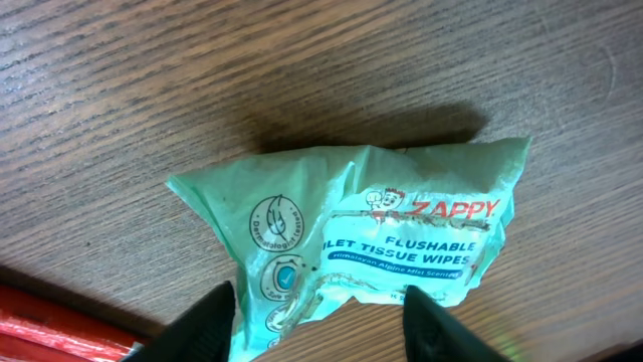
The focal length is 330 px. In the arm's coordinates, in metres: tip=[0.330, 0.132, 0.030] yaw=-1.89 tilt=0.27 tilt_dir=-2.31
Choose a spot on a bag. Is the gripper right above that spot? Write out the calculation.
Bag: pixel (358, 221)
Spot straight below the gripper: (316, 294)
Error right in the image ≈ 0.016 m
Error up in the image ≈ 0.016 m
Image right, in the arm's axes = (cos(yaw), sin(yaw)) = (cos(-1.89), sin(-1.89)) = (-0.314, -0.949)
Image up, in the arm's axes = (-sin(yaw), cos(yaw)) = (0.949, -0.314)
Move = error right · image right + error up · image up = 0.016 · (-0.314, -0.949) + 0.016 · (0.949, -0.314) = (0.010, -0.020) m
Goal = tip + move = (0.330, 0.132) + (0.010, -0.020) = (0.340, 0.112) m
Distance to move = √(0.010² + (-0.020)²) = 0.022 m
Lined up (within 0.02 m)? 0.022 ≥ 0.02, so no
